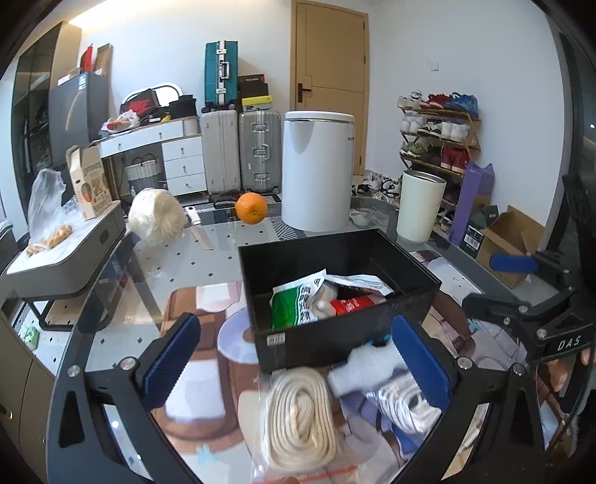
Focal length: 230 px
The black bin at (335,335) is how far from the camera? Tell me briefly. Answer: 16.6 centimetres or so.
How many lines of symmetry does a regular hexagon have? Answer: A regular hexagon has six lines of symmetry.
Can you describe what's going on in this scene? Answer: A cluttered glass table holds an open box with packets inside, surrounded by bundled cords and other small items, with dark gripper jaws with blue pads in the foreground. Behind it, the room has suitcases, a white desk with drawers, a tall white bin and a rack full of shoes near a wooden door.
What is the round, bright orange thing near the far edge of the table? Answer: An orange
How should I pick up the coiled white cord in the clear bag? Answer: Grip the whole coil gently through the bag.
